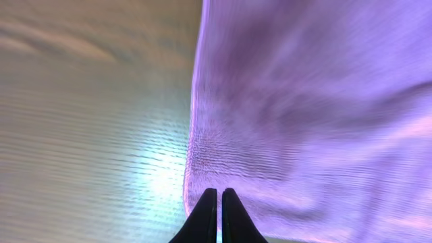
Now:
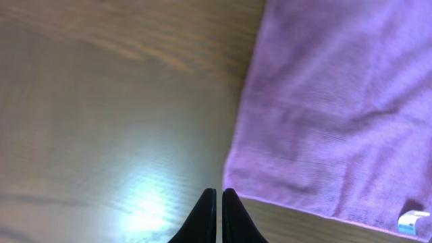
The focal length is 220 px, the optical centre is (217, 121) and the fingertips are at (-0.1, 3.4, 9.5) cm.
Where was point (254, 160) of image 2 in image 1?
[225, 182]
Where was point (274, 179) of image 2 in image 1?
[259, 204]
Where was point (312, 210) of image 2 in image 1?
[322, 239]
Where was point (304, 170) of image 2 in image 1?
[302, 189]
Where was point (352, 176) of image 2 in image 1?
[382, 189]
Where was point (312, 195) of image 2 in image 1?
[318, 221]
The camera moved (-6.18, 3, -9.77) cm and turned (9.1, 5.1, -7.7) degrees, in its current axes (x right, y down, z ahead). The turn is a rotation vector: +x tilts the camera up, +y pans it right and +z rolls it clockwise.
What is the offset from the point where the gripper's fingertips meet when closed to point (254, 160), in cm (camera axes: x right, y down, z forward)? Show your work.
Match in image 1: (225, 182)
Lens distortion: small
With the camera's turn undone = (225, 182) rotated by (-9.1, -5.1, 7.7) degrees = (194, 221)
Disparity in y = 221 - 160 = 61 px
Pixels from centre = 221 - 121 = 100 px
Depth = (focal length · move down - pixels from centre · move ahead) / disparity = (220 · 3 - 100 · (-9.77)) / 61 = (660 - (-977)) / 61 = 1637 / 61 = 26.8 cm
Right of the camera = (x - centre x) · depth / focal length = (254 - 217) · 26.8 / 220 = 4.5 cm
Down from the camera = (y - centre y) · depth / focal length = (160 - 121) · 26.8 / 220 = 4.8 cm
Offset = (right, down, depth) - fingertips = (4.5, 4.8, 26.8) - (-0.1, 3.4, 9.5) = (4.6, 1.4, 17.3) cm
If I closed now, would that point be between the fingertips? no
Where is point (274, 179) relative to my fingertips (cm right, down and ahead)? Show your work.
Match in image 1: (259, 204)
Lens distortion: small
With the camera's turn undone = (259, 204) rotated by (-9.1, -5.1, 7.7) degrees = (227, 250)
Disparity in y = 250 - 179 = 71 px
Pixels from centre = 250 - 121 = 129 px
Depth = (focal length · move down - pixels from centre · move ahead) / disparity = (220 · 3 - 129 · (-9.77)) / 71 = (660 - (-1260.33)) / 71 = 1920.33 / 71 = 27.0 cm
Right of the camera = (x - centre x) · depth / focal length = (274 - 217) · 27.0 / 220 = 7.0 cm
Down from the camera = (y - centre y) · depth / focal length = (179 - 121) · 27.0 / 220 = 7.1 cm
Offset = (right, down, depth) - fingertips = (7.0, 7.1, 27.0) - (-0.1, 3.4, 9.5) = (7.1, 3.7, 17.5) cm
If I closed now, would that point be between the fingertips? no
